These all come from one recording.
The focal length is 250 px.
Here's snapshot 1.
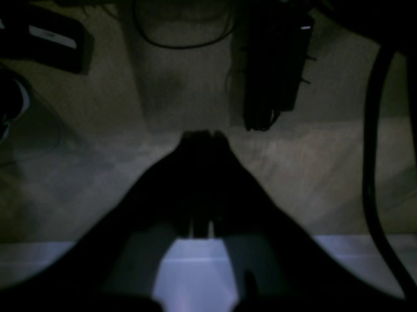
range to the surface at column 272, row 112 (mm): 694
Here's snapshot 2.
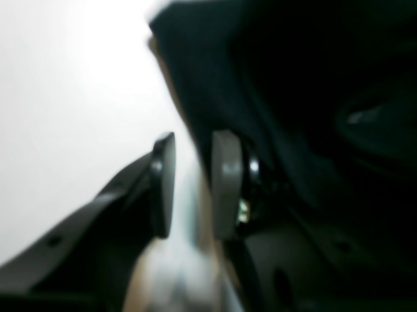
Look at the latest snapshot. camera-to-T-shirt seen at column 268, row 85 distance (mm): 134
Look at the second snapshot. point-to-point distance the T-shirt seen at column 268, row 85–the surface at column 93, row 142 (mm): 92
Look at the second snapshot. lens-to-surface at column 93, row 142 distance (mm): 120
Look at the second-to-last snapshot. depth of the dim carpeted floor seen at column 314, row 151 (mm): 866
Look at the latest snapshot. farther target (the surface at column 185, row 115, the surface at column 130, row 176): surface at column 185, row 115
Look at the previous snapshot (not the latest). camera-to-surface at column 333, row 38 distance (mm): 632
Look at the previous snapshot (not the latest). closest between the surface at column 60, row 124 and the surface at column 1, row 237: surface at column 60, row 124
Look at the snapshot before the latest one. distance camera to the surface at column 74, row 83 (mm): 646
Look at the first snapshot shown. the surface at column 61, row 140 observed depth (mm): 764
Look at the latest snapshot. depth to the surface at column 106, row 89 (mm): 121
